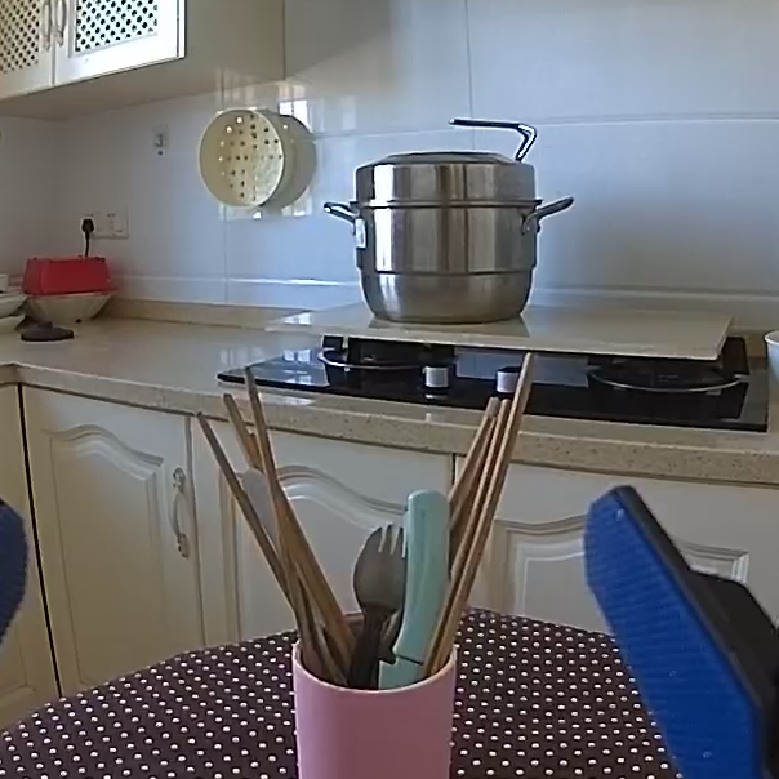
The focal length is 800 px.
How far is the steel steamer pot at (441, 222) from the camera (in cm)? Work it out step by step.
Actual size ≈ 28.5 cm
Edges: (362, 279), (535, 193)
Apparent size = √((535 - 362)² + (279 - 193)²) = 193 px
Depth = focal length · actual size / apparent size = 800 · 28.5 / 193 = 118.1 cm
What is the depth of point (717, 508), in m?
0.720
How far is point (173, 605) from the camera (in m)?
1.182
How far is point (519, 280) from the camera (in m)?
1.141
